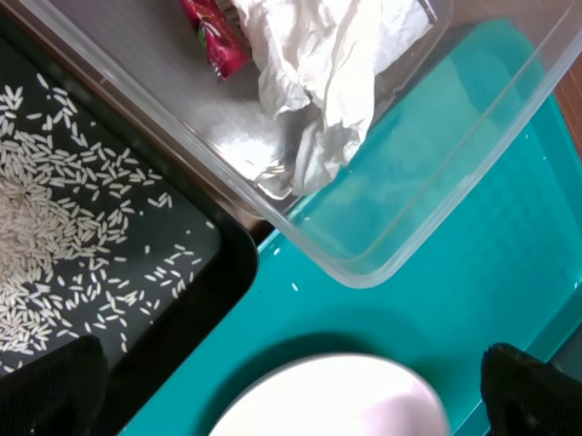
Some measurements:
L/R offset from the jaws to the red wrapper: Left 3.0 cm.
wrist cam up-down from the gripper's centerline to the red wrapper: Up 6.8 cm.
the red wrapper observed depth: 16.2 cm.
